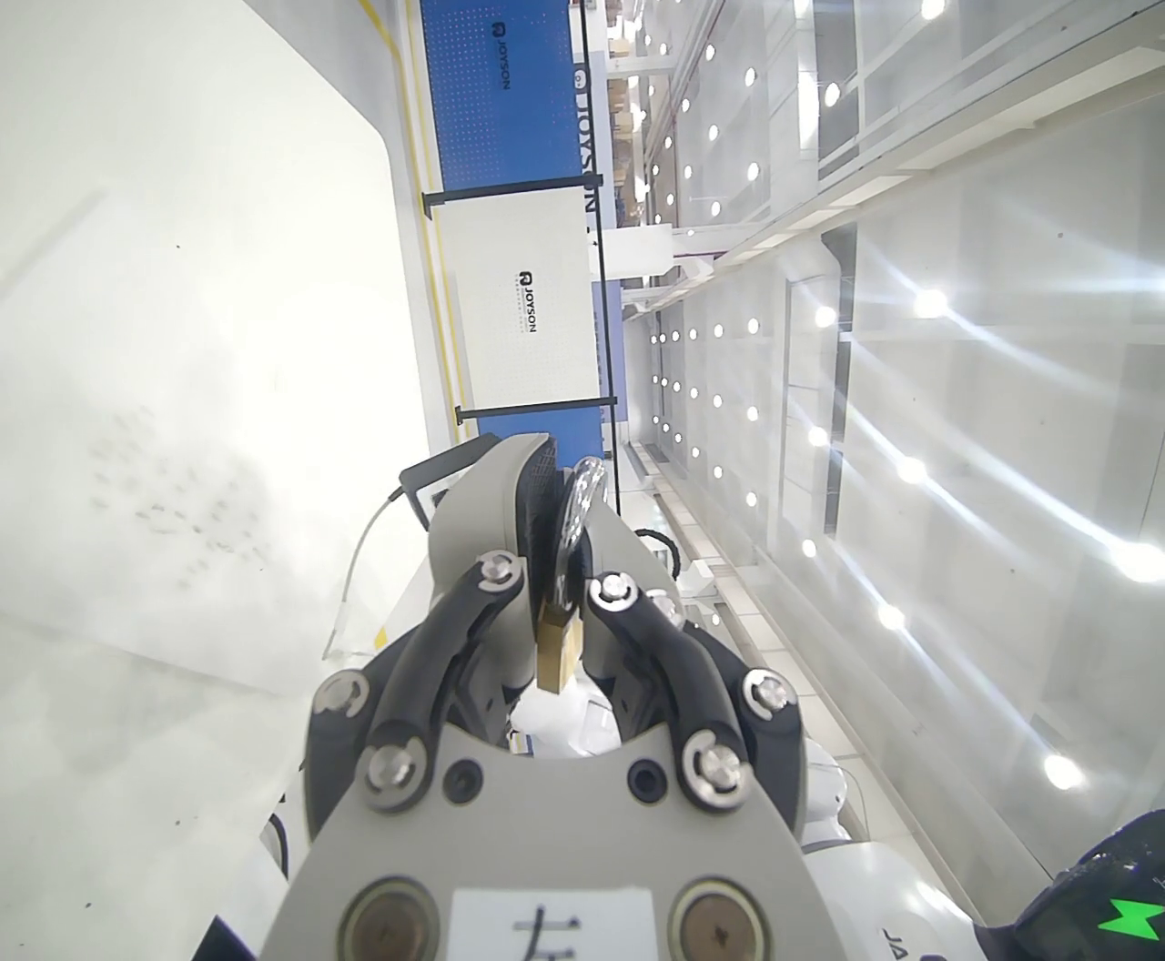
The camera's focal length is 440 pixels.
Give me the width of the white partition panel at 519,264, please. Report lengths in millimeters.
885 mm.

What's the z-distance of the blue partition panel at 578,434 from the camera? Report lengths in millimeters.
3116 mm.

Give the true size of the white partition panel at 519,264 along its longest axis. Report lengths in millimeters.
1290 mm.

